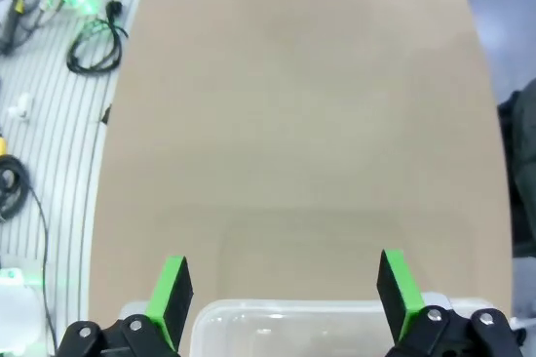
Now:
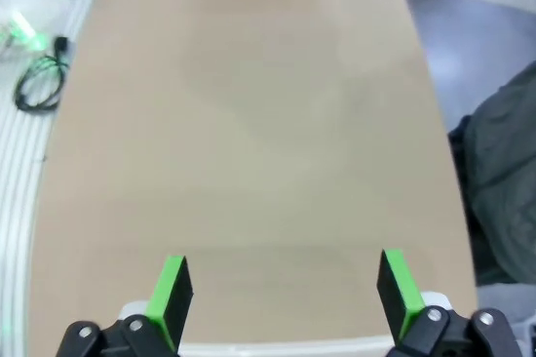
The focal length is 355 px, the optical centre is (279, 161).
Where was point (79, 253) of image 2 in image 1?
[143, 212]
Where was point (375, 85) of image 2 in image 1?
[430, 58]
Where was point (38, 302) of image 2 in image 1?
[100, 260]
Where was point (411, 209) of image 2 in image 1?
[459, 180]
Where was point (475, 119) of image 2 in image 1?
[523, 96]
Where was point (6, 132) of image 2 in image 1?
[59, 94]
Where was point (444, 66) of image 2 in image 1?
[490, 36]
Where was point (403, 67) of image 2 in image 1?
[457, 42]
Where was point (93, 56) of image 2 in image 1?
[152, 21]
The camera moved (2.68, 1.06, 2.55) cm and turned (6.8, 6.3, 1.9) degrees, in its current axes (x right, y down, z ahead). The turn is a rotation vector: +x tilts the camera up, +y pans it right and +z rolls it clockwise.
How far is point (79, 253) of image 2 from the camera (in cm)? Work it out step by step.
Match in image 1: (143, 212)
Lens distortion: too large to triangulate
Estimated depth: about 40.0 cm
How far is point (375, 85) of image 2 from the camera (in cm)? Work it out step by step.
Match in image 1: (430, 58)
Lens distortion: too large to triangulate
Estimated depth: about 51.4 cm
